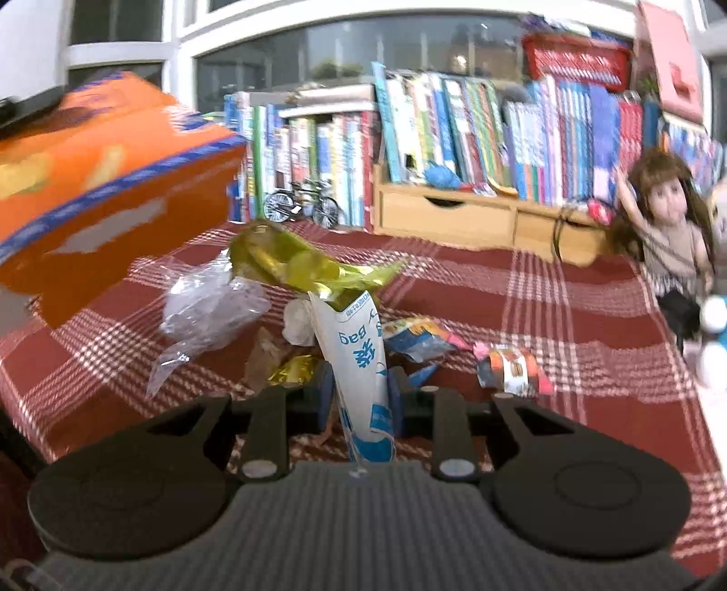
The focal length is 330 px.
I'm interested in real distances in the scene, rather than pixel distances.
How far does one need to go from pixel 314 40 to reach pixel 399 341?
902 mm

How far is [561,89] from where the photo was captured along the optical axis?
425 mm

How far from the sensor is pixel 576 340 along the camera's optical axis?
0.979ft

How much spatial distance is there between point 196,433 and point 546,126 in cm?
60.7

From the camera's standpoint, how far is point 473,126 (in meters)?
0.549

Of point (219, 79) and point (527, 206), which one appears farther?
point (219, 79)

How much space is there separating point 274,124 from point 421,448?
0.663m

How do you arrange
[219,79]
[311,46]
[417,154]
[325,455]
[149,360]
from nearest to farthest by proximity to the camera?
1. [325,455]
2. [149,360]
3. [417,154]
4. [311,46]
5. [219,79]

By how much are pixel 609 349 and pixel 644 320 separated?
0.313 ft

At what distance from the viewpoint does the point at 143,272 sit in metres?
0.459

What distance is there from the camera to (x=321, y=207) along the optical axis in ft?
2.211

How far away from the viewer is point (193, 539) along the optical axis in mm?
35

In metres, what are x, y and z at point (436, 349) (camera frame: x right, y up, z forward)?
(0.065, -0.051, 0.277)

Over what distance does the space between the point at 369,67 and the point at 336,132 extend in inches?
12.58

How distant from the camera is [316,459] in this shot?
20.0cm

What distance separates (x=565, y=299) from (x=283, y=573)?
438 mm

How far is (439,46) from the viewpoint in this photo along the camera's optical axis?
0.672 m

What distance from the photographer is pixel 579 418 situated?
21.1 centimetres

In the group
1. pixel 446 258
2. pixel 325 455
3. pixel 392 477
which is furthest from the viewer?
pixel 446 258

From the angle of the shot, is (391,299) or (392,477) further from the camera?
(391,299)

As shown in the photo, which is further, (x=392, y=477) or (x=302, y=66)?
(x=302, y=66)

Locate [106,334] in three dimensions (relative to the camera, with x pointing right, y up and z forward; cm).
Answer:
(-29.5, -5.2, 31.2)

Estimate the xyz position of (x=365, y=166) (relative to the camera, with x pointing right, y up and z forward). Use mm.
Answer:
(12, 231, 608)
